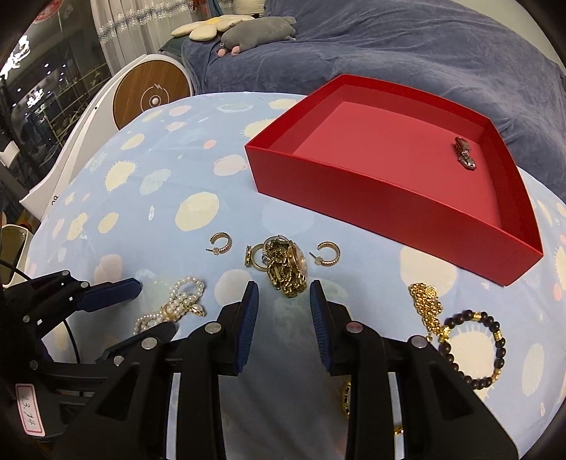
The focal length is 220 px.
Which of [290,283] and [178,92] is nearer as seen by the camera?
[290,283]

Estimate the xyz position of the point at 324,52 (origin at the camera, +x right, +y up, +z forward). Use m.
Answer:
(0.162, 0.699, 0.638)

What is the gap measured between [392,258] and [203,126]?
0.320 meters

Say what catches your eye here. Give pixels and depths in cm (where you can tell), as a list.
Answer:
- gold chain [428, 304]
- pearl necklace [177, 306]
- red box [389, 198]: 12.1 cm
- dark bead bracelet [474, 347]

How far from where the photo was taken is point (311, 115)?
8.94 inches

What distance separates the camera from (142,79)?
2.203 ft

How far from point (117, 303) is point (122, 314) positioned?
0.012 m

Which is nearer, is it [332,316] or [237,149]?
[332,316]

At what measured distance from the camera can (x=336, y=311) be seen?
91mm

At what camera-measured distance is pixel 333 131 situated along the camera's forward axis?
9.51 inches

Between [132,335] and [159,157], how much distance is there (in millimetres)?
246

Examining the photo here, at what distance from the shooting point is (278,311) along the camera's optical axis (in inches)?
5.05

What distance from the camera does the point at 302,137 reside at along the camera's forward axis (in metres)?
0.226

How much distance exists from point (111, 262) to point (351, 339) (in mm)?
220

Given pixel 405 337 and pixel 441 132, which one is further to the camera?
pixel 441 132

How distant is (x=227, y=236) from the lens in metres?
0.167

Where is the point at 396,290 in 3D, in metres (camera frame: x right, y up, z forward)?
(0.074, -0.040, 0.125)

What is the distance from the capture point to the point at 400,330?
4.30 inches
